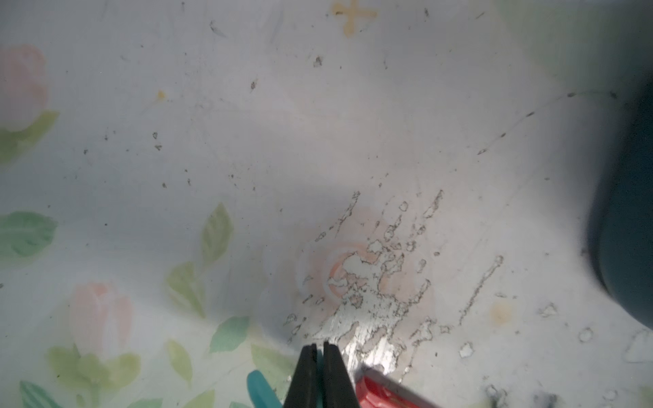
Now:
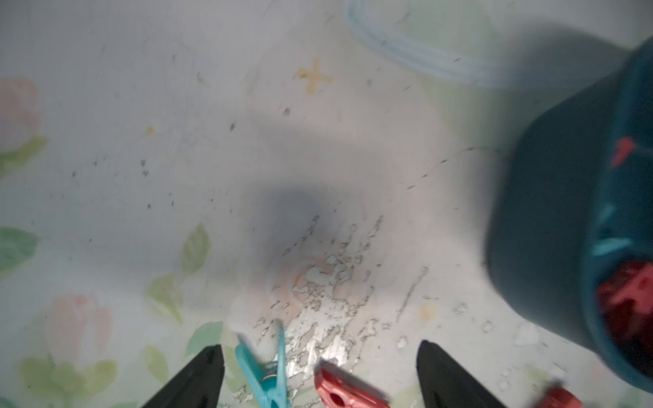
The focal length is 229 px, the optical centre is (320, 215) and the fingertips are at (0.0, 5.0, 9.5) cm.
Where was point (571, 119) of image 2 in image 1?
out of view
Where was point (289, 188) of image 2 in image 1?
[323, 159]
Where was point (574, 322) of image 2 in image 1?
out of view
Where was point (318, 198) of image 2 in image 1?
[359, 169]
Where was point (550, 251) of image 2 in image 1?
out of view
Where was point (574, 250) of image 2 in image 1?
out of view
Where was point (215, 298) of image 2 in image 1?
[240, 290]
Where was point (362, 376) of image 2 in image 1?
[414, 388]
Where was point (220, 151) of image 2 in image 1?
[240, 117]
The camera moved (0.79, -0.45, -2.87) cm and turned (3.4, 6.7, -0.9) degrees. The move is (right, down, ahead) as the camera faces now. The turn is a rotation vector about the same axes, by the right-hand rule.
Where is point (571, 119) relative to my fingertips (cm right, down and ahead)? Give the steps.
Same point in image 1: out of view, so can't triangulate
Estimated depth ≈ 12.8 cm
Right of the camera ≈ 14.1 cm
Down from the camera ≈ -5.1 cm
From the fingertips = (right, down, depth) − fingertips = (14.1, -5.1, 12.8) − (0.0, 5.0, 9.5) = (14.1, -10.1, 3.3) cm
Between the fingers? no
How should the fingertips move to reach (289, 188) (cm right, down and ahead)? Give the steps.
Same point in image 1: (323, 159)
Lens distortion: small
With the camera's turn undone = (323, 159) rotated by (-3.4, -6.7, 0.9) degrees = (297, 173)
Shift in y = 173 − 188 = -15 px
Pixels from centre = 173 − 215 = -42 px
Depth = (focal length × move down − pixels from centre × move ahead) / shift = (229 × (-0.45) − (-42) × (-2.87)) / (-15) = (-103.05 − 120.54) / (-15) = -223.59 / (-15) = 14.9 cm
Right of the camera = (x − centre x) × depth / focal length = (289 − 320) × 14.9 / 229 = -2.0 cm
Down from the camera = (y − centre y) × depth / focal length = (188 − 215) × 14.9 / 229 = -1.8 cm
From the fingertips = (right, down, depth) − fingertips = (-2.0, -1.8, 14.9) − (0.0, 5.0, 9.5) = (-2.0, -6.8, 5.4) cm
Between the fingers? no
